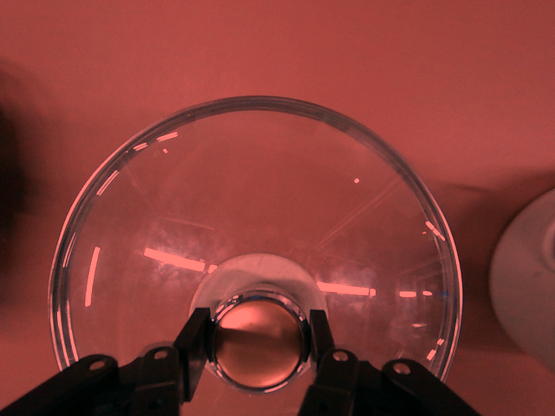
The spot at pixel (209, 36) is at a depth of 408 mm.
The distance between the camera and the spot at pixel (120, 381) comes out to 107 mm.
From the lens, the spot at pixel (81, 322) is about 208 mm away.
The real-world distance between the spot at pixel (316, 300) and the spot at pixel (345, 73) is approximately 327 mm.
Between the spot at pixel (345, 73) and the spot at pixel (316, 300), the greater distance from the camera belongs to the spot at pixel (345, 73).
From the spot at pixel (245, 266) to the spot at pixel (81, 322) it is 126 mm.
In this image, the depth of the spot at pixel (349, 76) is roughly 406 mm.
